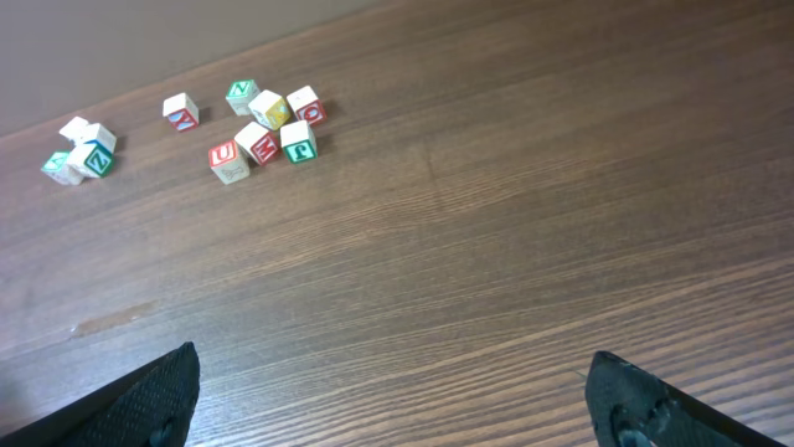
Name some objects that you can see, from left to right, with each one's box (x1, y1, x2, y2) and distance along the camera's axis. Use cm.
1. white letter block: [41, 151, 83, 185]; 47.8 cm
2. white letter block: [60, 117, 89, 144]; 51.2 cm
3. white letter block: [67, 143, 114, 178]; 48.1 cm
4. white letter block: [78, 123, 117, 154]; 50.1 cm
5. white letter block: [163, 93, 200, 132]; 49.0 cm
6. white letter block: [208, 140, 249, 185]; 42.5 cm
7. white letter block: [226, 79, 259, 115]; 48.1 cm
8. white letter block: [234, 122, 279, 165]; 42.9 cm
9. white letter block: [248, 89, 290, 130]; 45.1 cm
10. white letter block: [280, 120, 318, 164]; 41.7 cm
11. white letter block: [287, 86, 328, 125]; 44.6 cm

